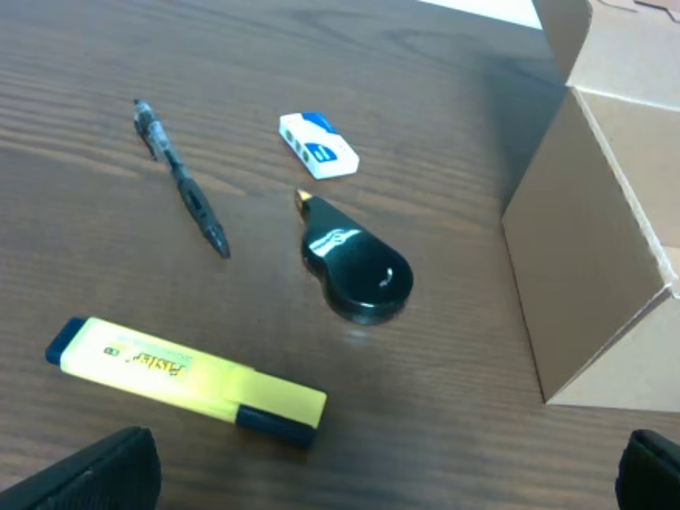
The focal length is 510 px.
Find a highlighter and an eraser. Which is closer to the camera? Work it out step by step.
Highlighter: pixel (99, 351), depth ≈ 20.6 cm
Eraser: pixel (321, 148), depth ≈ 31.7 cm
Compare the depths: 20.6 < 31.7
Closer to the camera: highlighter
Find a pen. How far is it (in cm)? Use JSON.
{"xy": [144, 121], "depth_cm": 30.9}
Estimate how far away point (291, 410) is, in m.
0.207
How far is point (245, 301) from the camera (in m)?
0.254
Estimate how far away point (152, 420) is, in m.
0.207
